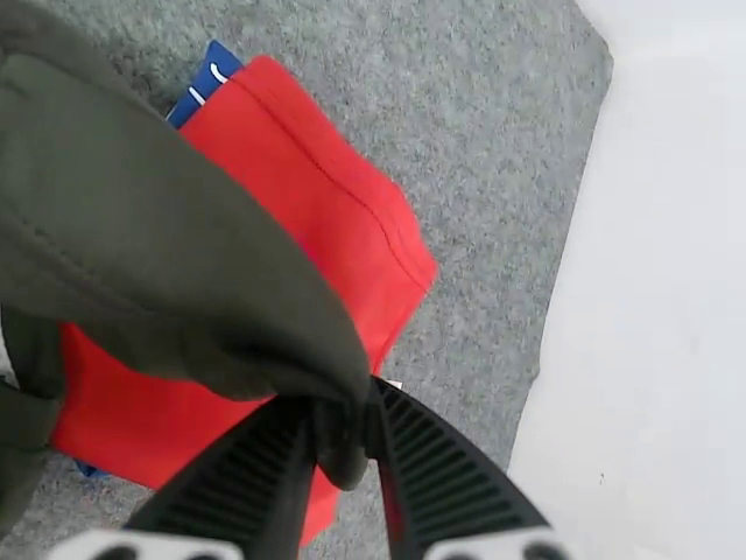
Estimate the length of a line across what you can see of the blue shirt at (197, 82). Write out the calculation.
Real span: about 3.4 cm
Edge pixels: (175, 105), (229, 50)
Apparent span = sqrt((229 - 175)^2 + (105 - 50)^2) = 77 px
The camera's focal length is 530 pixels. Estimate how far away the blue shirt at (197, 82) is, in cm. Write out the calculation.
Depth = focal length * real span / apparent span = 530 * 3.4 / 77 = 23.4 cm
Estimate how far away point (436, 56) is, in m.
0.327
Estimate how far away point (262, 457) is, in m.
0.097
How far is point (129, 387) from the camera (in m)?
0.182
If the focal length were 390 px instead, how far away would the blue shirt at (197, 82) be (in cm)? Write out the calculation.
Depth = focal length * real span / apparent span = 390 * 3.4 / 77 = 17.2 cm
